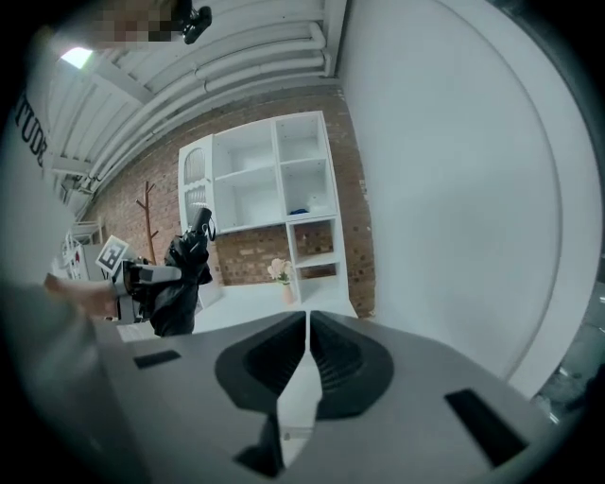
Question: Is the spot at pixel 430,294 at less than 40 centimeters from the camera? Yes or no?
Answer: no

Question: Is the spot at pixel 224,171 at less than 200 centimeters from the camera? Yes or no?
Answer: yes

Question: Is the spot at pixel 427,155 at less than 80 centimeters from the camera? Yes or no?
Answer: yes

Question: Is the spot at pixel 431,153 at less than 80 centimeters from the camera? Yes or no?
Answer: yes

